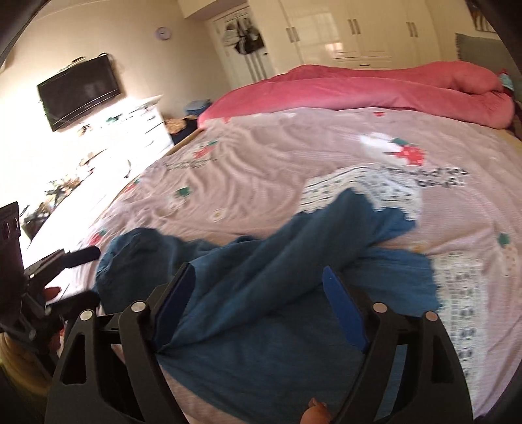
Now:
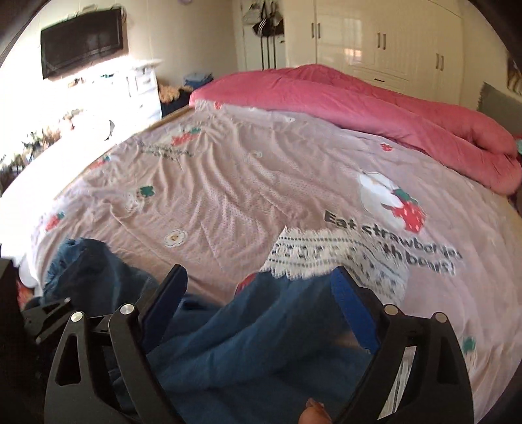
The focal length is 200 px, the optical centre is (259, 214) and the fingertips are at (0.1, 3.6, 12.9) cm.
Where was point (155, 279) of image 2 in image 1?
[209, 242]
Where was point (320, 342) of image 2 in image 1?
[359, 245]
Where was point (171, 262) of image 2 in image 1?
[220, 229]
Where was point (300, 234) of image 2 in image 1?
[321, 179]
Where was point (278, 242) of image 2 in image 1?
[305, 191]
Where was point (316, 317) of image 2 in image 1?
[348, 223]
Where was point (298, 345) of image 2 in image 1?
[341, 249]
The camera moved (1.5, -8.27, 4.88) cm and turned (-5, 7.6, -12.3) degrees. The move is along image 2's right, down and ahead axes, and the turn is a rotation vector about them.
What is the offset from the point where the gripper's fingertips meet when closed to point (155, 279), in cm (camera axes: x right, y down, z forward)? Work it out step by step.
In image 1: (209, 242)
Lens distortion: too large to triangulate
Estimated depth ~ 20.7 cm
Right of the camera ~ -12.4 cm
Down from the camera ~ 7.7 cm
Offset = (right, down, depth) - fingertips = (-12.4, 7.7, 20.7) - (0.1, 3.6, 12.9) = (-12.5, 4.1, 7.8) cm
Between the fingers? no
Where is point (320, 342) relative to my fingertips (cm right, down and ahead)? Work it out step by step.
In image 1: (359, 245)
Lens distortion: too large to triangulate
Estimated depth ~ 14.8 cm
Right of the camera ~ 5.5 cm
Down from the camera ~ 11.6 cm
Offset = (right, down, depth) - fingertips = (5.5, 11.6, 14.8) - (0.1, 3.6, 12.9) = (5.4, 8.0, 1.9) cm
Between the fingers? no
